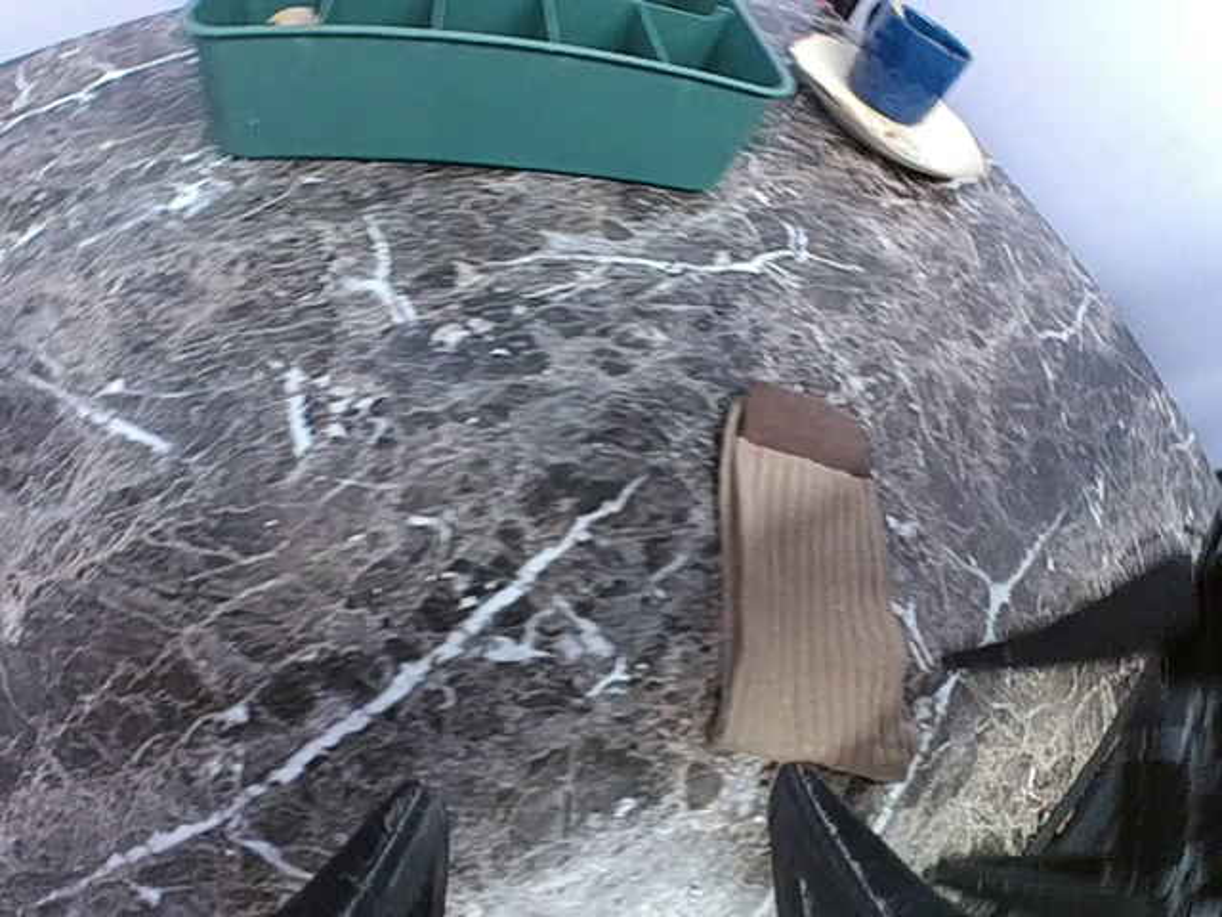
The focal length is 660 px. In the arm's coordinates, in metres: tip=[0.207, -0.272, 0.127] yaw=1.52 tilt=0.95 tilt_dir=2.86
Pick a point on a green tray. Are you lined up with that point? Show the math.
Green tray: at (634, 90)
Spot straight below the gripper: (500, 796)
Gap right in the picture ≈ 0.033 m
Gap up in the picture ≈ 0.288 m
Picture right, in the arm's axes = (cos(yaw), sin(yaw)) = (cos(1.52), sin(1.52)) = (0.051, 0.999)
Picture up, in the arm's axes = (-sin(yaw), cos(yaw)) = (-0.999, 0.051)
Move = gap right × picture right + gap up × picture up = 0.033 × (0.051, 0.999) + 0.288 × (-0.999, 0.051) = (-0.286, 0.048) m
Target = tip + move = (0.207, -0.272) + (-0.286, 0.048) = (-0.079, -0.224) m
Distance to move = √((-0.286)² + 0.048²) = 0.290 m
Lined up (within 0.02 m)? 0.290 ≥ 0.02, so no
